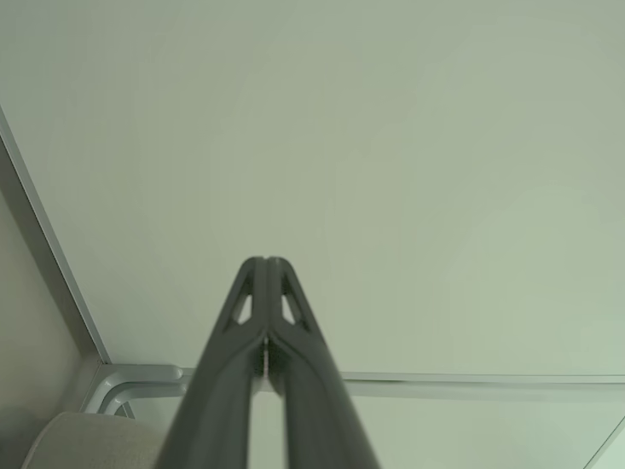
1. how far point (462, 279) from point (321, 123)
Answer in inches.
approx. 14.4 inches
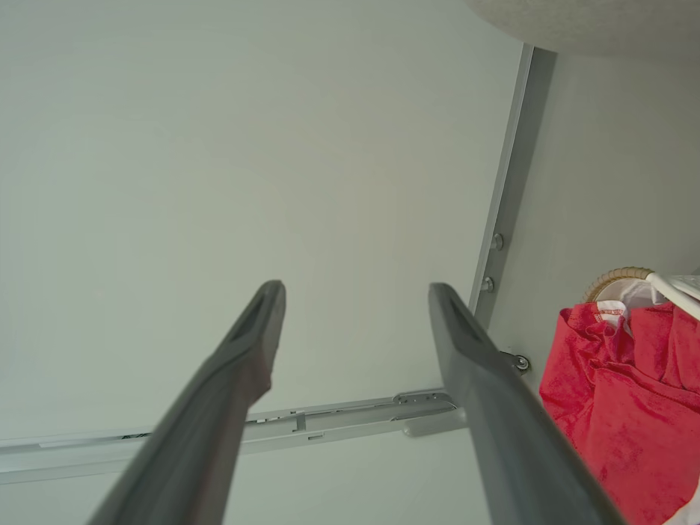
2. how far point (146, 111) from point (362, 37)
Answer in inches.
approx. 13.6 inches
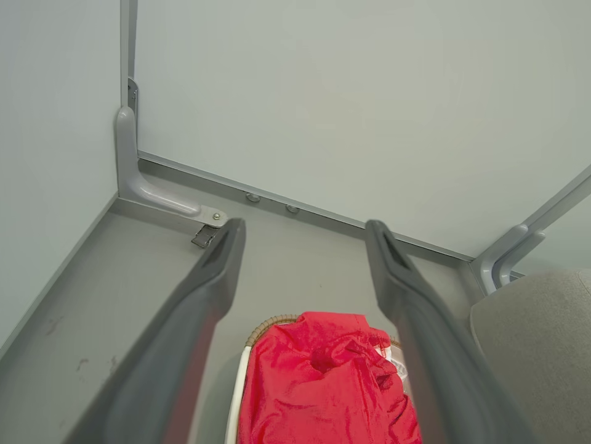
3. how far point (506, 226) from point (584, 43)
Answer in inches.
approx. 17.3 inches
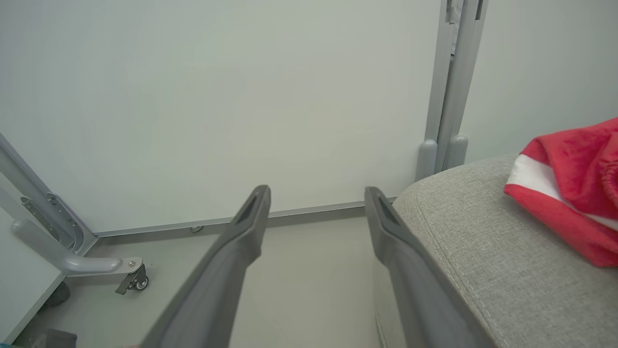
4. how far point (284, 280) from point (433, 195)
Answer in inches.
approx. 16.7 inches
